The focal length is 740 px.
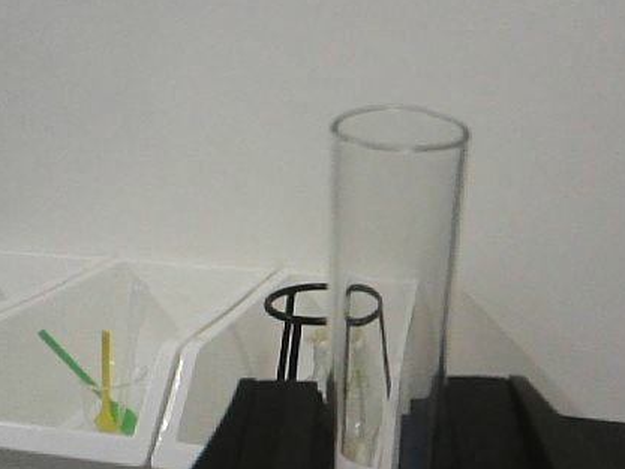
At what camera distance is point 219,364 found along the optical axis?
0.520 meters

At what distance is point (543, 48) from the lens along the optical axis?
55.6 centimetres

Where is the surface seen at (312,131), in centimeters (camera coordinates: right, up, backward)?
(0.0, 8.7, -62.6)

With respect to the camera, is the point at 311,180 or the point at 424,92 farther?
the point at 311,180

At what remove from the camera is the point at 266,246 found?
0.665 metres

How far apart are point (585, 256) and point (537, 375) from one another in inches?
4.41

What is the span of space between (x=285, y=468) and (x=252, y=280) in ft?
1.823

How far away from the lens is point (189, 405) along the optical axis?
0.481 meters

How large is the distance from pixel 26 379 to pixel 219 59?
29.5cm

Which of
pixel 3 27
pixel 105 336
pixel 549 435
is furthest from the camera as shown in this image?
pixel 3 27

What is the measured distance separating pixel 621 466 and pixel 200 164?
424 mm

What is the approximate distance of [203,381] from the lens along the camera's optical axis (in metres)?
0.499

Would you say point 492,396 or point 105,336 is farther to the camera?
point 105,336

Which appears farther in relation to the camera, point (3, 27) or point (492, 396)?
point (3, 27)

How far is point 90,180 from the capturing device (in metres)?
0.700

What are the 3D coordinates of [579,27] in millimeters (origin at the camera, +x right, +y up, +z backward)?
(200, 156, -545)

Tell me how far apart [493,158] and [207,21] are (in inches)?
10.39

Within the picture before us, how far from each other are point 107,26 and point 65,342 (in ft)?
0.886

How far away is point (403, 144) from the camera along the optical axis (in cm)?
9.9

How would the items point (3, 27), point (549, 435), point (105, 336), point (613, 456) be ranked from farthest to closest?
point (3, 27) → point (613, 456) → point (105, 336) → point (549, 435)

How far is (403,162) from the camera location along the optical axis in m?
0.098

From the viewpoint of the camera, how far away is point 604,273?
1.905ft

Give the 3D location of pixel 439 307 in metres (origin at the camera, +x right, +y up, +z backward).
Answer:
(0.017, -0.010, -0.098)
